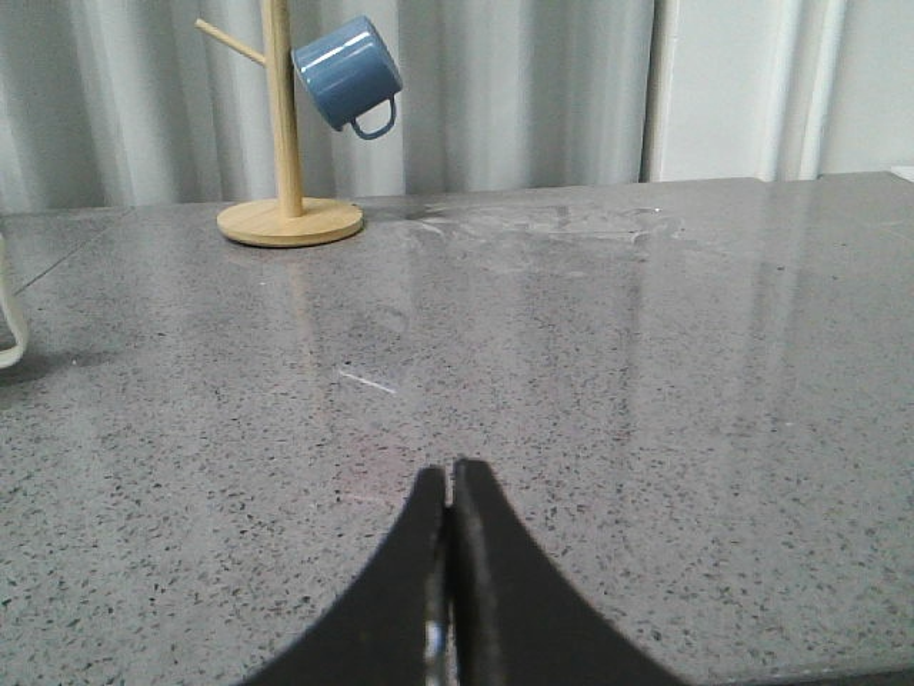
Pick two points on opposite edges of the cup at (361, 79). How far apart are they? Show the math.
Actual size ≈ 7.0 cm
Edges: (316, 103), (393, 63)
Size in pixels = √((393 − 316)² + (103 − 63)²) = 87 px
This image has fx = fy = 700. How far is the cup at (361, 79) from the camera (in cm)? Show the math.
Distance from the camera = focal length × actual size / size in pixels = 700 × 7.0 / 87 = 56.3 cm
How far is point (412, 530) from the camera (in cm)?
8.9
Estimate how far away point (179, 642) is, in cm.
21.1
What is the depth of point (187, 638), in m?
0.212
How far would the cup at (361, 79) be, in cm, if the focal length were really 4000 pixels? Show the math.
Distance from the camera = focal length × actual size / size in pixels = 4000 × 7.0 / 87 = 321.8 cm
